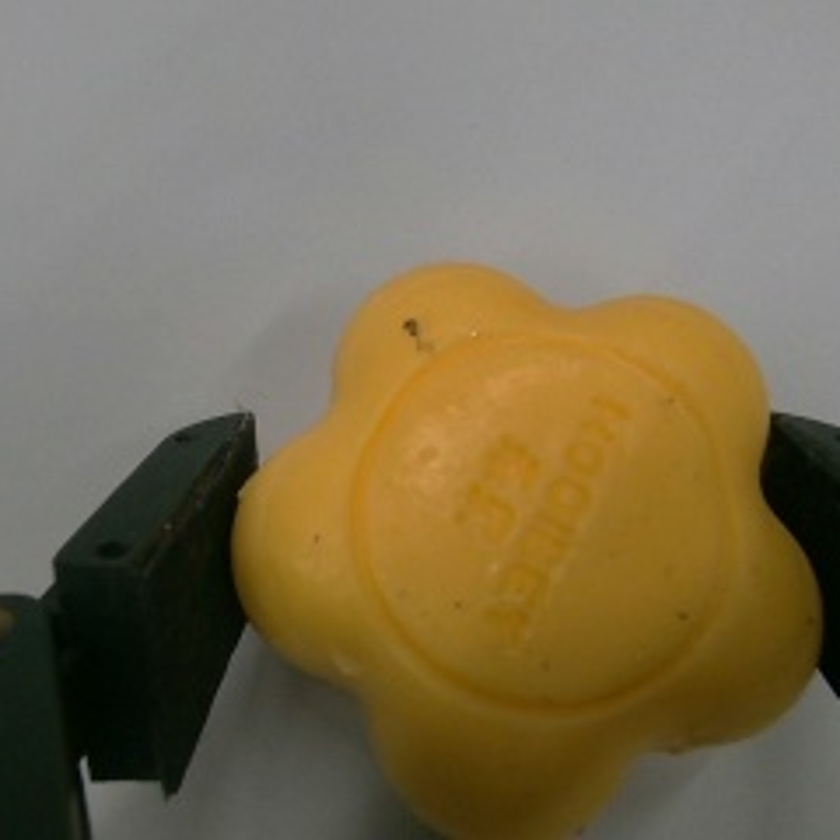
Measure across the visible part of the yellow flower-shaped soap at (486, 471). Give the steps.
True size ≈ 5.4 cm
Edges: (355, 321), (721, 740)
Size in pixels = √((721 − 355)² + (740 − 321)²) = 556 px
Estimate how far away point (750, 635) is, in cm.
6.9
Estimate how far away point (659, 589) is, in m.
0.07
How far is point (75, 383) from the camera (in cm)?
11.7
